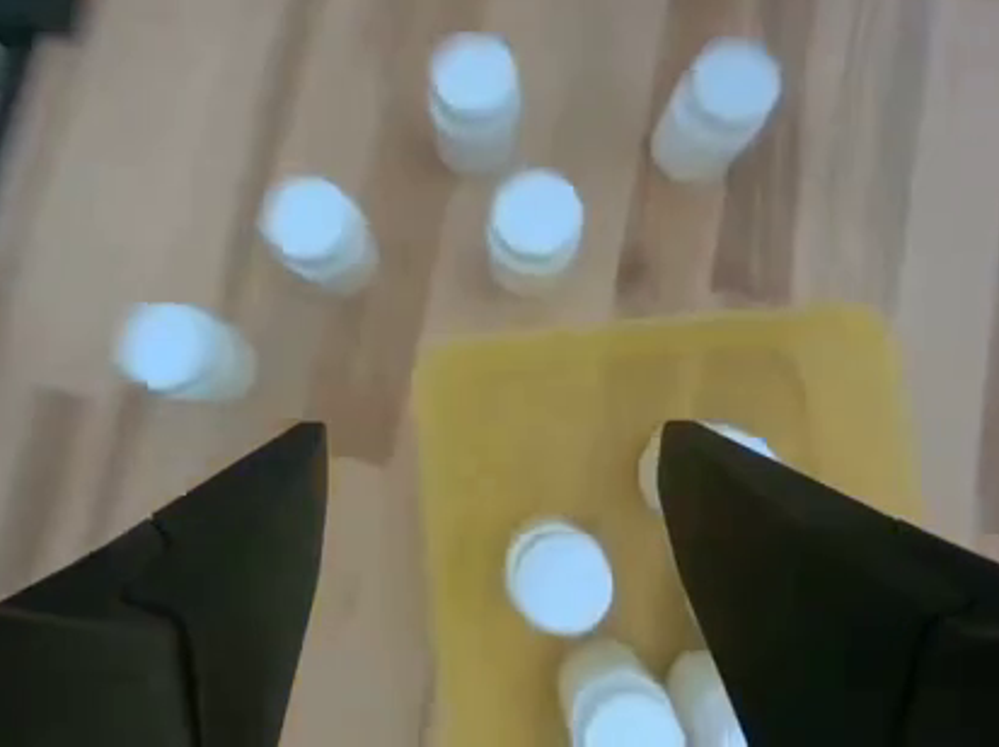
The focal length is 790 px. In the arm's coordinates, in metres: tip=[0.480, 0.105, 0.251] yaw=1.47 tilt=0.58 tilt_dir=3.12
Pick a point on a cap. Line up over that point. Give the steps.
Cap: pixel (540, 211)
Spot straight below the gripper: (477, 475)
Offset right in the image ≈ 0.026 m
Offset up in the image ≈ 0.102 m
Image right, in the arm's axes = (cos(yaw), sin(yaw)) = (cos(1.47), sin(1.47)) = (0.101, 0.995)
Image up, in the arm's axes = (-sin(yaw), cos(yaw)) = (-0.995, 0.101)
Move = offset right × image right + offset up × image up = 0.026 × (0.101, 0.995) + 0.102 × (-0.995, 0.101) = (-0.099, 0.036) m
Goal = tip + move = (0.480, 0.105) + (-0.099, 0.036) = (0.381, 0.141) m
Distance to move = √((-0.099)² + 0.036²) = 0.105 m
Lined up before moving (within 0.02 m)? 0.105 ≥ 0.02, so no
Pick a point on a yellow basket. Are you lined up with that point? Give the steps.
Yellow basket: pixel (545, 404)
Spot straight below the gripper: (477, 475)
Offset right in the image ≈ 0.032 m
Offset up in the image ≈ 0.032 m
Image right, in the arm's axes = (cos(yaw), sin(yaw)) = (cos(1.47), sin(1.47)) = (0.101, 0.995)
Image up, in the arm's axes = (-sin(yaw), cos(yaw)) = (-0.995, 0.101)
Move = offset right × image right + offset up × image up = 0.032 × (0.101, 0.995) + 0.032 × (-0.995, 0.101) = (-0.029, 0.035) m
Goal = tip + move = (0.480, 0.105) + (-0.029, 0.035) = (0.451, 0.140) m
Distance to move = √((-0.029)² + 0.035²) = 0.045 m
Lined up (within 0.02 m)? 0.045 ≥ 0.02, so no
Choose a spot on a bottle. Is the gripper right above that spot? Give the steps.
Bottle: pixel (726, 93)
Spot straight below the gripper: (477, 475)
Offset right in the image ≈ 0.103 m
Offset up in the image ≈ 0.152 m
Image right, in the arm's axes = (cos(yaw), sin(yaw)) = (cos(1.47), sin(1.47)) = (0.101, 0.995)
Image up, in the arm's axes = (-sin(yaw), cos(yaw)) = (-0.995, 0.101)
Move = offset right × image right + offset up × image up = 0.103 × (0.101, 0.995) + 0.152 × (-0.995, 0.101) = (-0.141, 0.118) m
Goal = tip + move = (0.480, 0.105) + (-0.141, 0.118) = (0.339, 0.223) m
Distance to move = √((-0.141)² + 0.118²) = 0.184 m
Lined up (within 0.02 m)? 0.184 ≥ 0.02, so no
